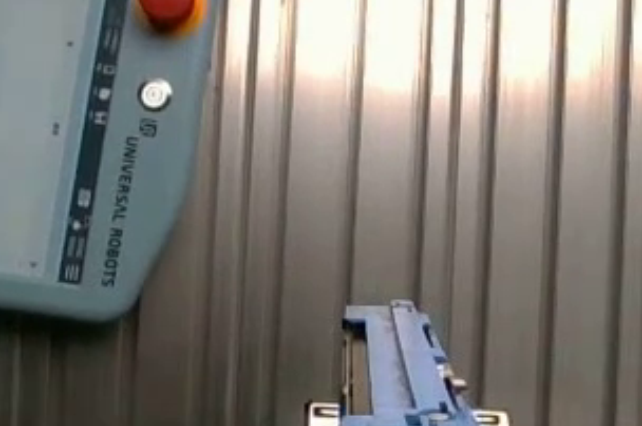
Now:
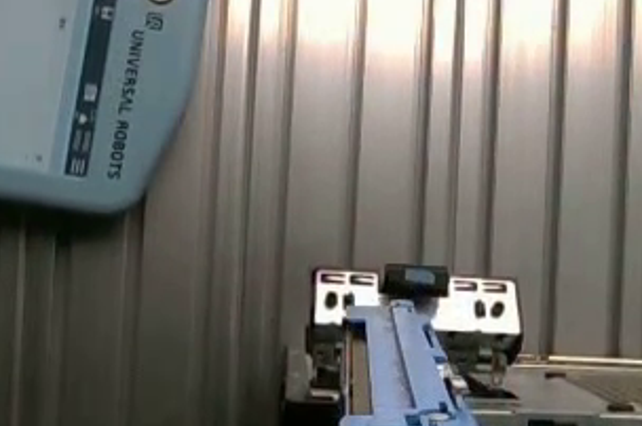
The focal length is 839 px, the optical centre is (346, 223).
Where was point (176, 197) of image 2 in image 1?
[170, 297]
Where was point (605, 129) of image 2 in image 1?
[600, 226]
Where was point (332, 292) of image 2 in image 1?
out of view
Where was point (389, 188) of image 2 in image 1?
[384, 287]
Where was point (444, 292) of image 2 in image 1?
out of view
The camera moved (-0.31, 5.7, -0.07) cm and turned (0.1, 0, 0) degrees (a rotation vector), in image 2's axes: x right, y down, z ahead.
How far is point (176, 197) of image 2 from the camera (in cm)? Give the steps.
Same point in image 1: (170, 297)
Lens distortion: small
Without the rotation = (170, 297) rotated by (-0.1, 0, 0) degrees = (170, 298)
Disparity in y = 298 - 197 = 101 px
Pixels from centre = 298 - 223 = 75 px
Depth = (focal length * move down - pixels from centre * move ahead) / disparity = (839 * 5.7 - 75 * (-0.07)) / 101 = (4782.3 - (-5.25)) / 101 = 4787.55 / 101 = 47.4 cm
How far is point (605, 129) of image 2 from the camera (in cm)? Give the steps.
Same point in image 1: (600, 226)
Lens distortion: small
Without the rotation = (600, 226) rotated by (-0.1, 0, 0) degrees = (600, 227)
Disparity in y = 227 - 129 = 98 px
Pixels from centre = 227 - 223 = 4 px
Depth = (focal length * move down - pixels from centre * move ahead) / disparity = (839 * 5.7 - 4 * (-0.07)) / 98 = (4782.3 - (-0.28)) / 98 = 4782.58 / 98 = 48.8 cm
